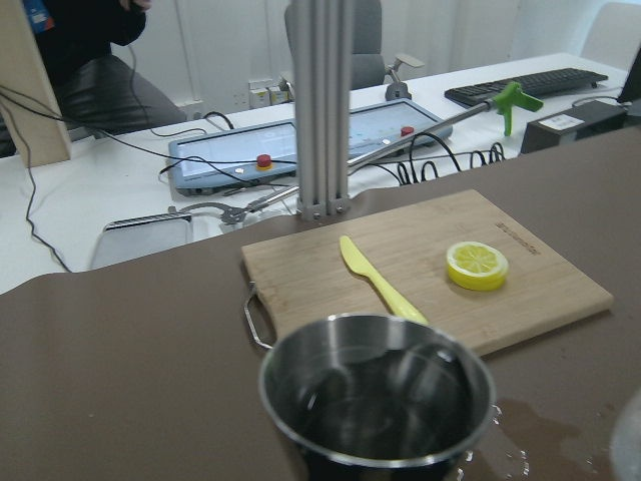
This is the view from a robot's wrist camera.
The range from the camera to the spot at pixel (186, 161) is 94 cm.
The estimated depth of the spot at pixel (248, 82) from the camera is 243 cm.
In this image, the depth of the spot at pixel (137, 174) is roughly 97 cm.
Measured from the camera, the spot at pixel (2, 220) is 85 cm away.
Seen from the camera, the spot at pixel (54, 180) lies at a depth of 97 cm.
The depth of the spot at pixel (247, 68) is 239 cm.
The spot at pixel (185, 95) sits 234 cm from the camera.
